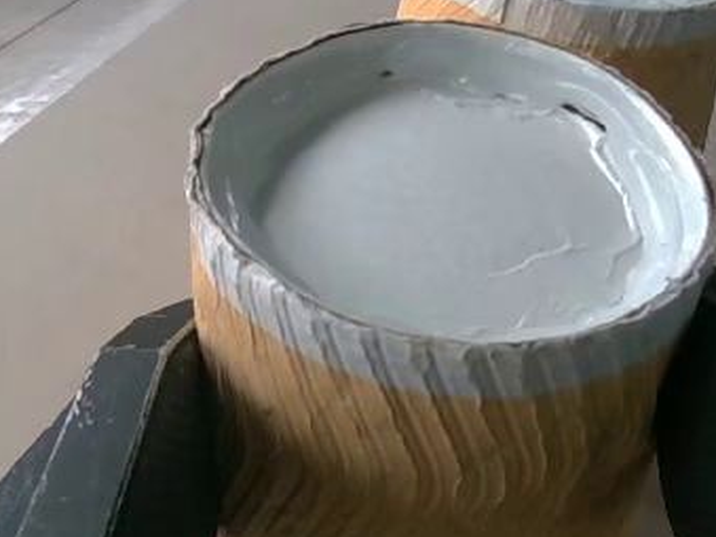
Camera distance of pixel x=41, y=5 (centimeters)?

Around 28.6 cm.

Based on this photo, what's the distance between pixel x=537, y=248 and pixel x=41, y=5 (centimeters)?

Around 25.8 cm.

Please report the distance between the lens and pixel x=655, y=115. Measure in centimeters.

Around 9.2 cm.

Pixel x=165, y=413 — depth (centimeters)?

Around 7.5 cm.

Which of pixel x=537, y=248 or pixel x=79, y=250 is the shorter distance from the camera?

Pixel x=537, y=248.

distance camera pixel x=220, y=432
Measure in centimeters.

Around 8.3 cm.

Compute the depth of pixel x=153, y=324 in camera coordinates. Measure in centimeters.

Around 8.8 cm.

